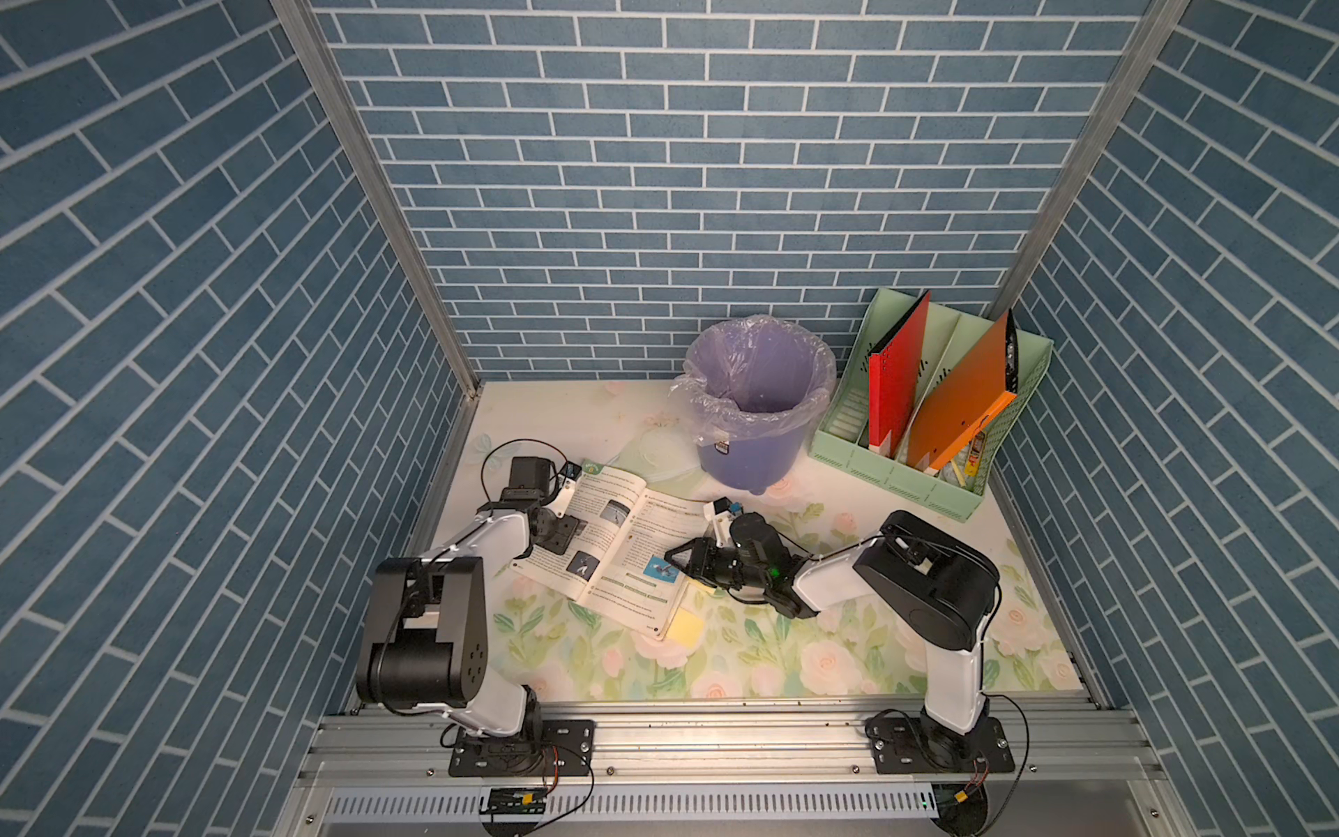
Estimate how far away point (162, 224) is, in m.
0.54
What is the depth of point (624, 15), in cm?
72.1
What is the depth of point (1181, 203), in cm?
70.1
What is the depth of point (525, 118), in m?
0.82
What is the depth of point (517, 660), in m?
0.83
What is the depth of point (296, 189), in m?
0.73
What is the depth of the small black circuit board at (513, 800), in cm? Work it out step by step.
Opposite edges: (479, 800), (547, 800)
Actual size ≈ 9.3 cm
Size in the image = 547 − 479 = 68 px
Focal length ≈ 510 px
Distance = focal length × actual size / size in the image = 510 × 9.3 / 68 = 69.8 cm
